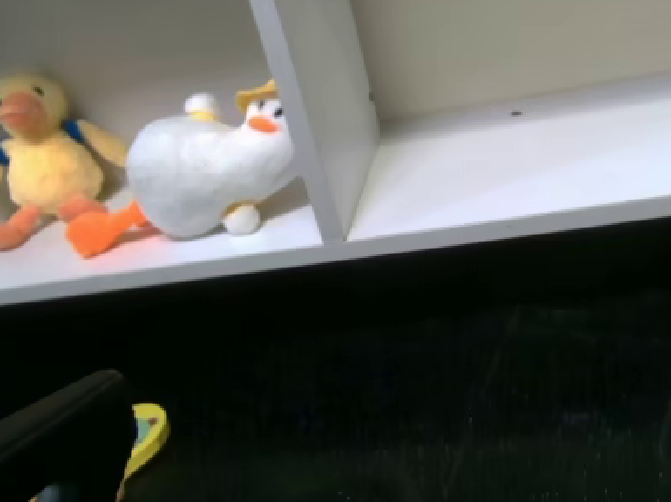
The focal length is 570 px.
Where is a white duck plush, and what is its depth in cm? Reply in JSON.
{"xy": [208, 168], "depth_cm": 33.4}
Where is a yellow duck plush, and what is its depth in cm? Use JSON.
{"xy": [49, 162], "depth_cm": 42.5}
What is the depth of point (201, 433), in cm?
33.6
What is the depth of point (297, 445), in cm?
31.4
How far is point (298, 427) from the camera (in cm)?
32.4
